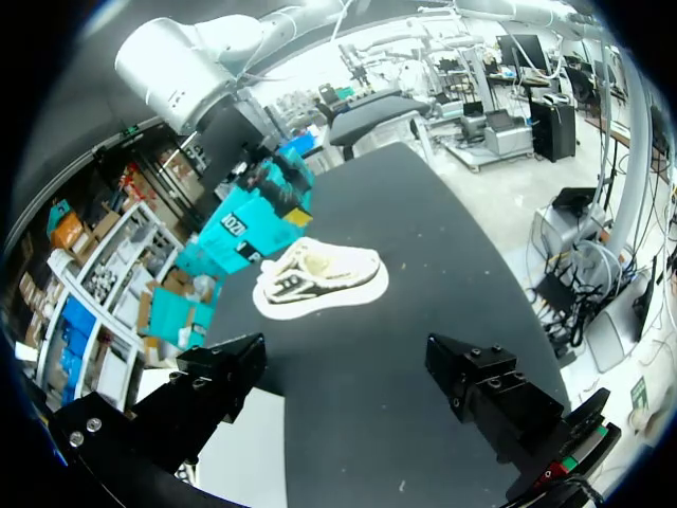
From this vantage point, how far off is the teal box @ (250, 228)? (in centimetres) about 52.5 cm
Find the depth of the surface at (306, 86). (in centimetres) about 382.6 cm
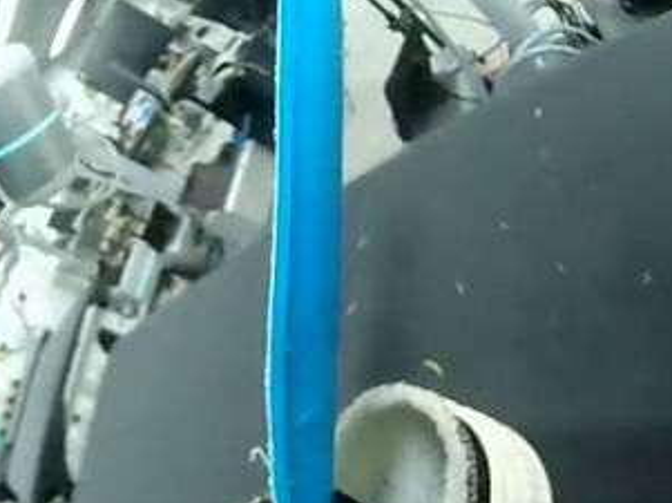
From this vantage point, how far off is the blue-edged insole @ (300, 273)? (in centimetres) about 7.8 cm
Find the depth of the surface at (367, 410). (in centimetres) about 14.4 cm
